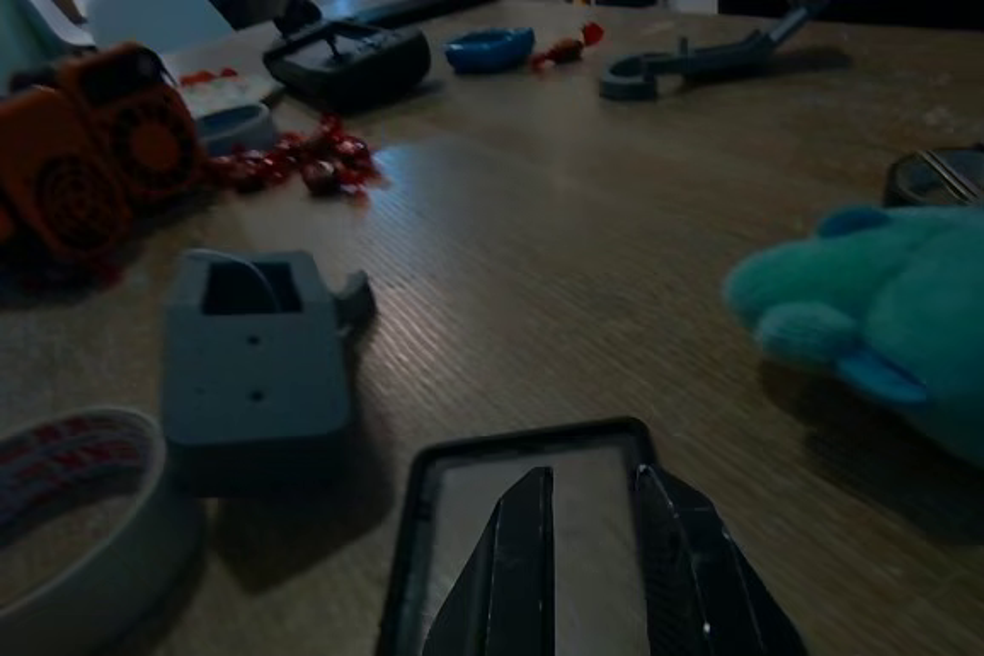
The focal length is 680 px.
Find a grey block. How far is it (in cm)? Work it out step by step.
Pixel: (256, 358)
Endpoints: (160, 372), (349, 375)
Size in the image = sqrt((349 - 160)^2 + (375 - 372)^2) = 189 px
Physical size: about 4.8 cm
Distance = focal length * physical size / size in the image = 680 * 4.8 / 189 = 17.3 cm
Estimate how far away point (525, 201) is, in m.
0.33
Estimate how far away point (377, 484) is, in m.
0.19
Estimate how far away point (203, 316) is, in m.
0.19
